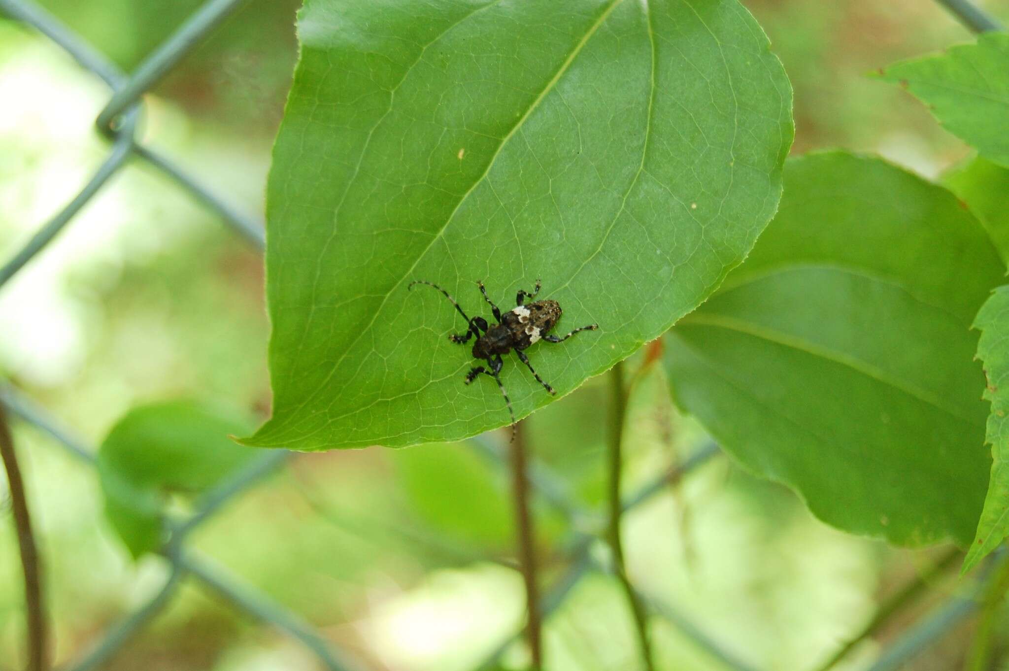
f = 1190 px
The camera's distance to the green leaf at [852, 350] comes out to 9 cm.
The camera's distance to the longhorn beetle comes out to 9 cm.
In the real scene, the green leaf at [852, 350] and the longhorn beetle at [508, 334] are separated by 3 cm, point to point.
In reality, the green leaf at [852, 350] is 3 cm wide.
